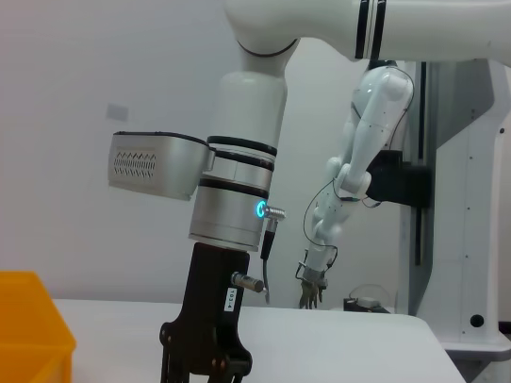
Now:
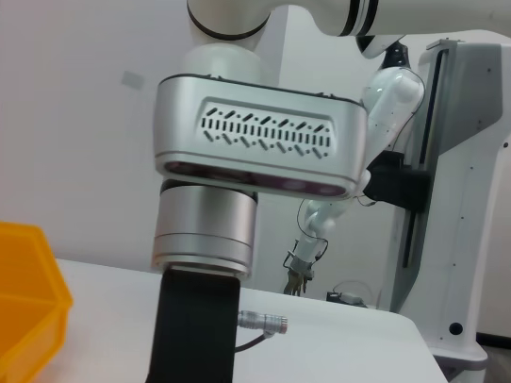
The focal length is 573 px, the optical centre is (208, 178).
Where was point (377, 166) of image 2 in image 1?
[376, 167]
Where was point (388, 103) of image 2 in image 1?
[379, 103]
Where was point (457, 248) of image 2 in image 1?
[468, 239]
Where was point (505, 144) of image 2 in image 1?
[502, 130]
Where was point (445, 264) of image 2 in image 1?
[457, 257]
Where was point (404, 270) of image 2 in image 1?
[418, 268]
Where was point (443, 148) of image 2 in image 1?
[440, 141]
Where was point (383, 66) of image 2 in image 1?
[369, 67]
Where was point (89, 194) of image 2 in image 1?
[87, 231]
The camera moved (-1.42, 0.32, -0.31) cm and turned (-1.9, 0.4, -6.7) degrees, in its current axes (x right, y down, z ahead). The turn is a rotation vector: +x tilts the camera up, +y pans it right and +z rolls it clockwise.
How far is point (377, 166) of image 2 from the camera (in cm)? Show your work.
Same point in image 1: (376, 167)
Lens distortion: small
Without the rotation = (376, 167) rotated by (1.9, -0.4, 6.7) degrees = (373, 167)
Parallax in x = 373 - 377 = -4 px, too small to triangulate
Depth by eye ≈ 195.8 cm
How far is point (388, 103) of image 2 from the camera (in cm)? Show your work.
Same point in image 1: (379, 103)
Lens distortion: small
Without the rotation = (379, 103) rotated by (1.9, -0.4, 6.7) degrees = (384, 104)
Parallax in x = 384 - 388 = -4 px, too small to triangulate
Depth by eye ≈ 179.9 cm
